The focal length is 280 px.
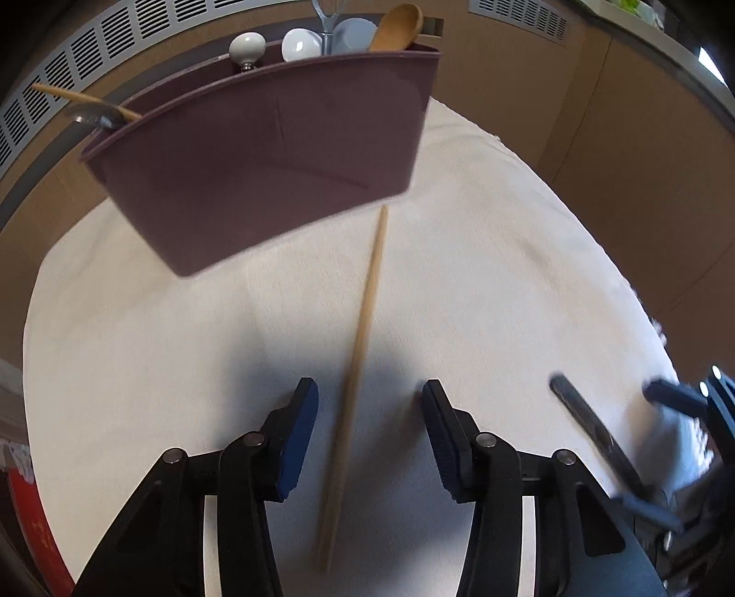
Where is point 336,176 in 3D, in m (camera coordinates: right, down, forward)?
(-0.019, -0.078, 0.152)

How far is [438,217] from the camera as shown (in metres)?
0.178

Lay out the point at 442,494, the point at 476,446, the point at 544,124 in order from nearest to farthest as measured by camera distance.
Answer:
the point at 476,446
the point at 442,494
the point at 544,124

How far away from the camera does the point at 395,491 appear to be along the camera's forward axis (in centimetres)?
10.8

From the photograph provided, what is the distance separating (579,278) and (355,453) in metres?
0.177

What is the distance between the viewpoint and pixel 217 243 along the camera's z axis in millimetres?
149

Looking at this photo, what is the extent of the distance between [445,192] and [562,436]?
7.02 inches

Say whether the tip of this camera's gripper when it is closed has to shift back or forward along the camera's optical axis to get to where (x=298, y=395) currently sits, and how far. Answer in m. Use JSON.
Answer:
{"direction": "back", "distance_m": 0.025}

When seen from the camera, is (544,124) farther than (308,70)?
Yes

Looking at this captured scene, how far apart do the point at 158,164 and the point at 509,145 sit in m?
0.650

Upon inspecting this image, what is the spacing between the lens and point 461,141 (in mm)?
211

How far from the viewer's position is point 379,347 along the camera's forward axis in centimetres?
13.8

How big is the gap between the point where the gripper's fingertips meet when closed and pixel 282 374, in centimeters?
4.2

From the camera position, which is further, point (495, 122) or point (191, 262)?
point (495, 122)

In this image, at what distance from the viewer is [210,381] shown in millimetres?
127

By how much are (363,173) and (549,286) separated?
0.137 metres

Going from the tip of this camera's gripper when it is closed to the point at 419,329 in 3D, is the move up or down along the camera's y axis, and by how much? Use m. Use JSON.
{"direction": "up", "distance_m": 0.025}

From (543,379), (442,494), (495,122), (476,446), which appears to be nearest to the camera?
(476,446)

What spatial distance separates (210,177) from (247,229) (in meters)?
0.045

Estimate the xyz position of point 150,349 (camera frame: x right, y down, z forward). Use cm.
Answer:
(-13.1, 2.3, 13.2)

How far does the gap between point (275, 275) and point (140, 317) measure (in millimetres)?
100

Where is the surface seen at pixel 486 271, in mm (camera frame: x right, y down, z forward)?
(71, -24, 160)

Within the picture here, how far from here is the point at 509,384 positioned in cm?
13.0

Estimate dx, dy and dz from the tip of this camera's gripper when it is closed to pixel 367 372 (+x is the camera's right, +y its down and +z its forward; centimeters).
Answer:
(0.0, -0.5, 0.2)

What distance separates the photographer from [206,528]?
0.091 meters

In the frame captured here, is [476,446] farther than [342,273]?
No

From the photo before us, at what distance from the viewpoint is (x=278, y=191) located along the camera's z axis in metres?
0.140
